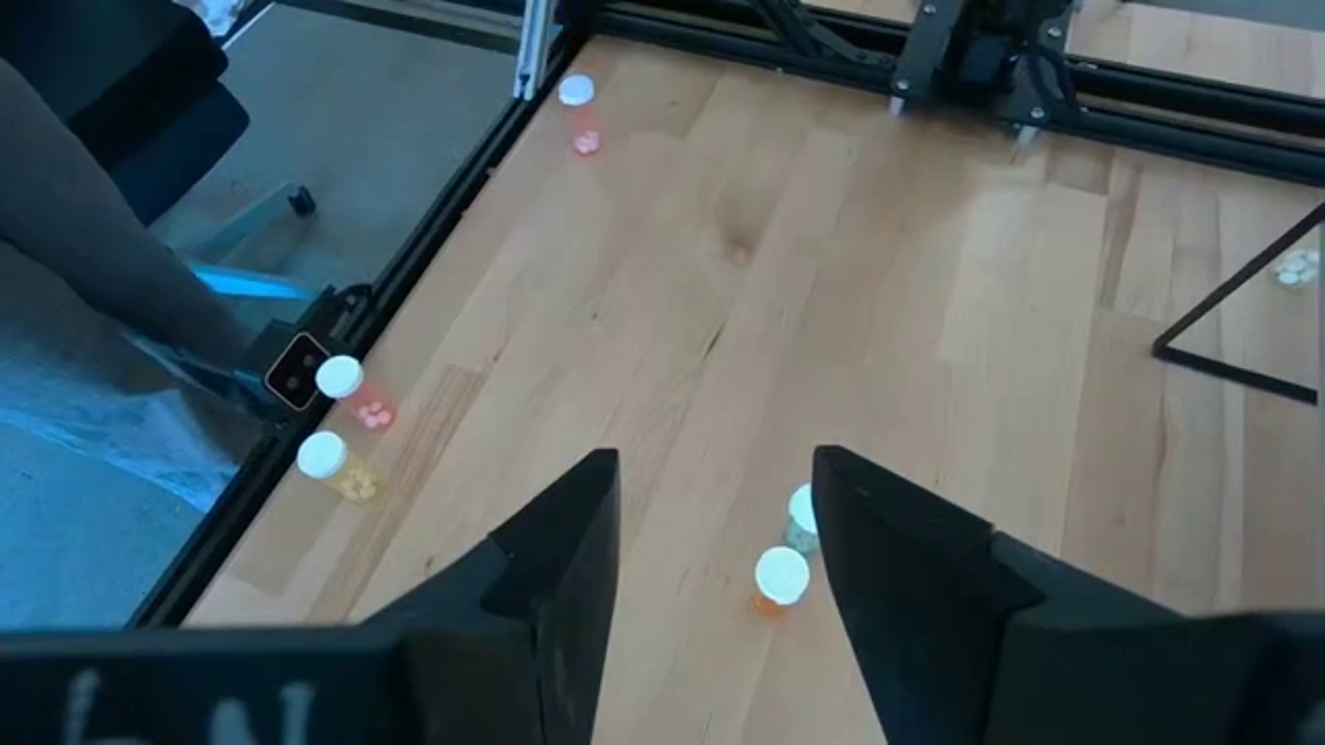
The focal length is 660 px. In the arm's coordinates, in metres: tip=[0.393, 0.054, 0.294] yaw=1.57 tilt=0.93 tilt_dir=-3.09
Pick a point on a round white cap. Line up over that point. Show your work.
Round white cap: pixel (783, 568)
Going straight down, the gripper lands at: (711, 691)
Error right in the picture: about 0.037 m
Error up in the picture: about 0.050 m
Picture right, in the arm's axes = (cos(yaw), sin(yaw)) = (cos(1.57), sin(1.57)) = (0.001, 1.000)
Picture up, in the arm's axes = (-sin(yaw), cos(yaw)) = (-1.000, 0.001)
Move = error right * picture right + error up * picture up = 0.037 * (0.001, 1.000) + 0.050 * (-1.000, 0.001) = (-0.050, 0.037) m
Target = tip + move = (0.393, 0.054) + (-0.050, 0.037) = (0.343, 0.091) m
Distance to move = sqrt((-0.050)^2 + 0.037^2) = 0.062 m
Already lined up (within 0.02 m)? 0.062 >= 0.02, so no
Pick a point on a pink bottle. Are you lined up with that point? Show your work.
Pink bottle: pixel (342, 383)
Going straight down, the gripper lands at: (711, 691)
Error right in the picture: about -0.223 m
Error up in the picture: about 0.166 m
Picture right, in the arm's axes = (cos(yaw), sin(yaw)) = (cos(1.57), sin(1.57)) = (0.001, 1.000)
Picture up, in the arm's axes = (-sin(yaw), cos(yaw)) = (-1.000, 0.001)
Move = error right * picture right + error up * picture up = -0.223 * (0.001, 1.000) + 0.166 * (-1.000, 0.001) = (-0.166, -0.223) m
Target = tip + move = (0.393, 0.054) + (-0.166, -0.223) = (0.227, -0.169) m
Distance to move = sqrt((-0.166)^2 + (-0.223)^2) = 0.278 m
Lined up (within 0.02 m)? 0.278 >= 0.02, so no
